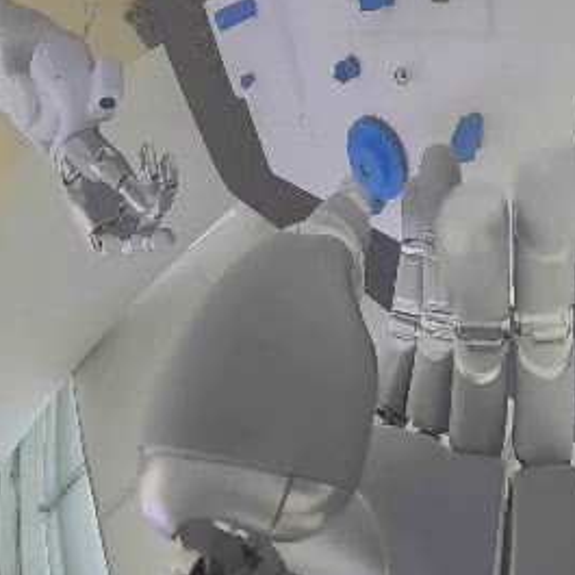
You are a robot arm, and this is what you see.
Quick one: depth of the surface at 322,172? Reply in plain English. The camera is separated from the surface at 322,172 by 312 mm.
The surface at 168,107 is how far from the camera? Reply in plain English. The surface at 168,107 is at a depth of 1387 mm.
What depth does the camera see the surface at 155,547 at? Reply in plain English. The camera sees the surface at 155,547 at a depth of 818 mm.
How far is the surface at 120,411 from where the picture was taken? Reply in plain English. The camera is separated from the surface at 120,411 by 1164 mm.
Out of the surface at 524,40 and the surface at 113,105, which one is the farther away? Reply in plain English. Measured from the camera, the farther of the surface at 524,40 and the surface at 113,105 is the surface at 113,105.
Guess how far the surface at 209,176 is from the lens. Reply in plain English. The z-distance from the camera to the surface at 209,176 is 1601 mm.
